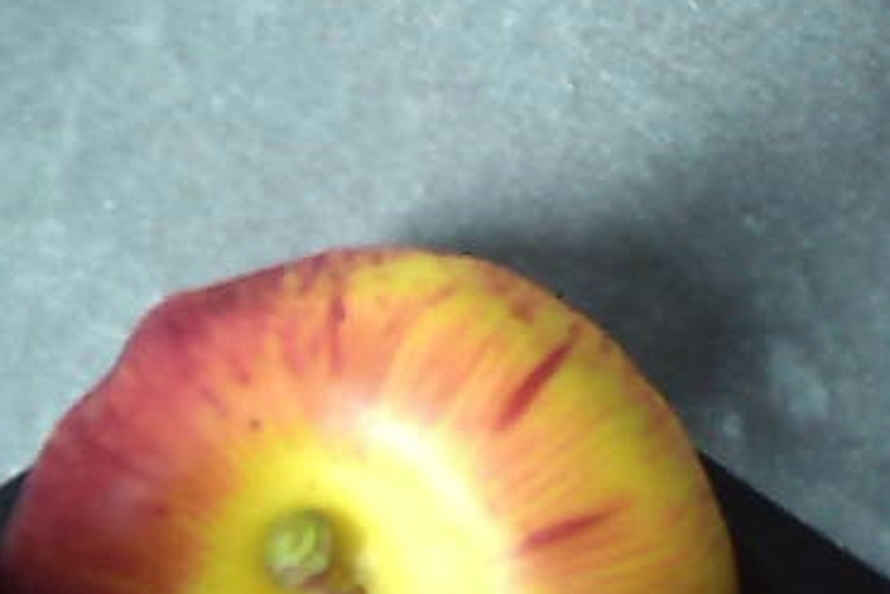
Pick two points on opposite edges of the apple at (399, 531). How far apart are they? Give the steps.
Actual size ~ 6.0 cm
Edges: (6, 531), (725, 531)
Size in pixels = 725 - 6 = 719 px
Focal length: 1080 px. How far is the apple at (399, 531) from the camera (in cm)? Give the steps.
Distance = focal length * actual size / size in pixels = 1080 * 6.0 / 719 = 9.0 cm
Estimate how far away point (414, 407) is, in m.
0.086
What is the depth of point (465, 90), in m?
0.149
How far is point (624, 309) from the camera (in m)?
0.142
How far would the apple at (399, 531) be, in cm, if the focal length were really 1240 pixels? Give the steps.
Distance = focal length * actual size / size in pixels = 1240 * 6.0 / 719 = 10.3 cm
